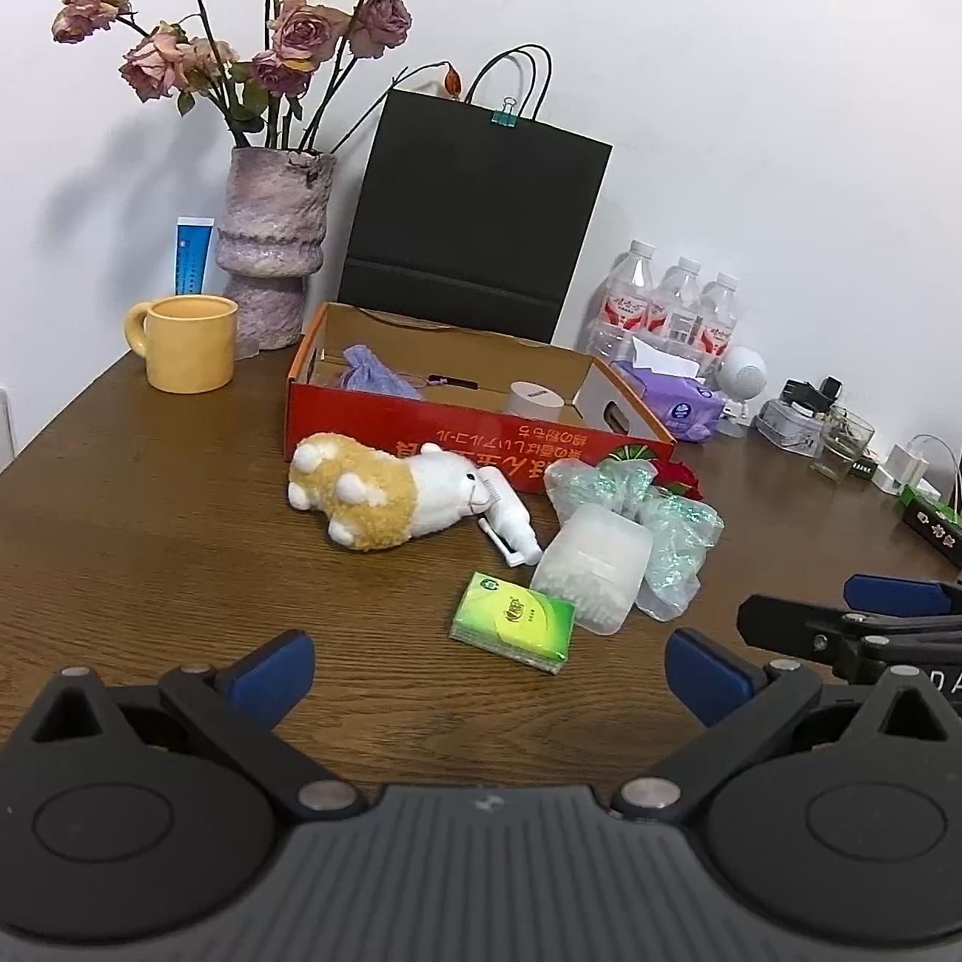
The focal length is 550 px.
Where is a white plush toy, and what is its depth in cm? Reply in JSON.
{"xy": [378, 499], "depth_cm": 32.7}
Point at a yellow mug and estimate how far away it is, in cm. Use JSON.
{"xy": [185, 335], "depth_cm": 43.9}
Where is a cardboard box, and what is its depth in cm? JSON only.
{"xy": [576, 436], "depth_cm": 44.6}
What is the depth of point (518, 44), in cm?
52.3
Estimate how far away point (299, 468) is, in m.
0.35
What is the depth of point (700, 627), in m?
0.38
